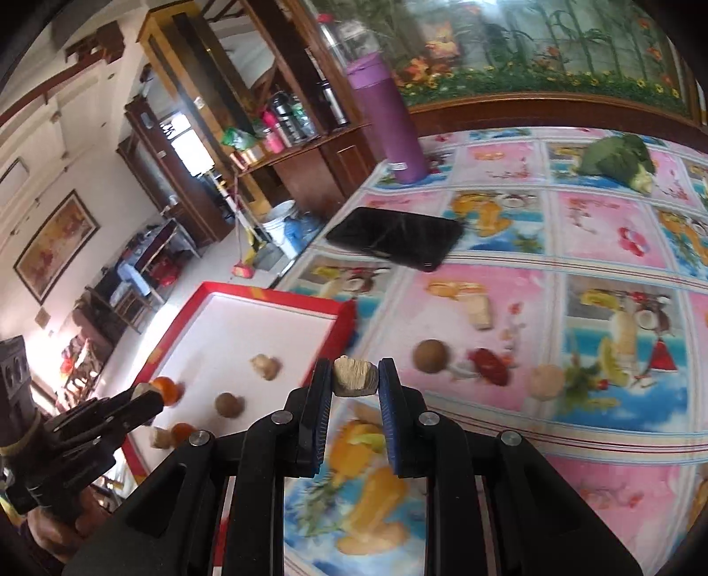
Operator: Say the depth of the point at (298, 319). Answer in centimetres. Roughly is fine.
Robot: About 27 centimetres
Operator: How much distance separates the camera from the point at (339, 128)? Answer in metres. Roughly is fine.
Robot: About 1.32 metres
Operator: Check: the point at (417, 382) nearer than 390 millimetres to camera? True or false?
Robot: True
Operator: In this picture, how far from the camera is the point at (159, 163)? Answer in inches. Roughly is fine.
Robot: About 102 inches
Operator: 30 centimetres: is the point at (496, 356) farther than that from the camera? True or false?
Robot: False
